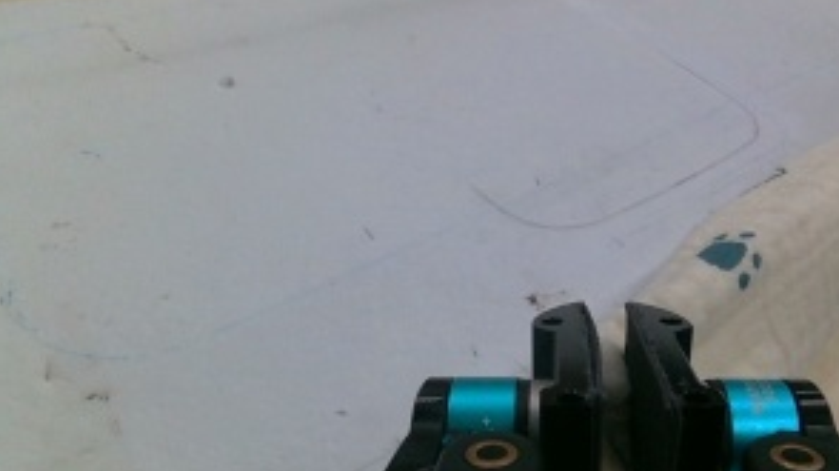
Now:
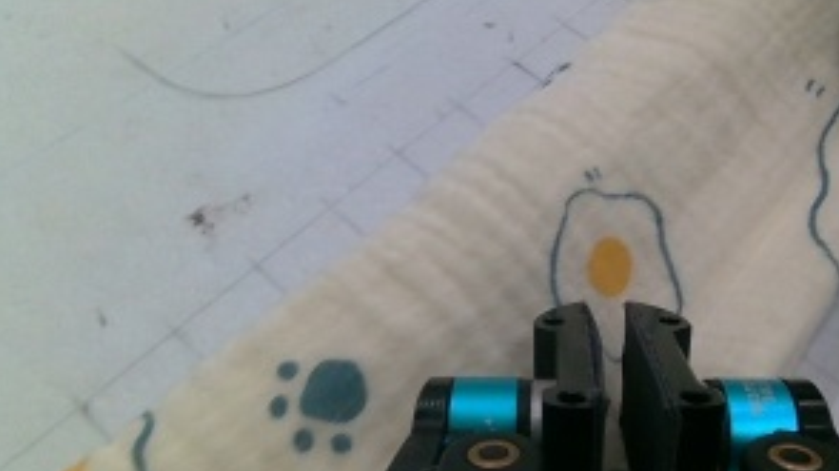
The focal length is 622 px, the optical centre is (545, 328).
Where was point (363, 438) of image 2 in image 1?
hidden
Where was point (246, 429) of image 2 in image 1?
hidden
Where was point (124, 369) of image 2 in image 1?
hidden
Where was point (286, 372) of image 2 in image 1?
hidden
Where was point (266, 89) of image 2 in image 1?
[569, 227]
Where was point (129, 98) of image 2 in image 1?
[479, 216]
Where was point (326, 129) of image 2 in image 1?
[611, 259]
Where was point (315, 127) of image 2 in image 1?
[603, 256]
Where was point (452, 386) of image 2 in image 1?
on the gripper
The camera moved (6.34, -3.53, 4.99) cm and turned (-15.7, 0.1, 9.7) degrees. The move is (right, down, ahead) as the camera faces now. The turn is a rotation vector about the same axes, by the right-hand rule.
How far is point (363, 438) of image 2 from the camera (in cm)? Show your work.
In image 1: hidden, so can't triangulate
Estimated depth ≈ 8.7 cm
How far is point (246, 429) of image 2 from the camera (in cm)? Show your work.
In image 1: hidden, so can't triangulate
Estimated depth ≈ 8.3 cm
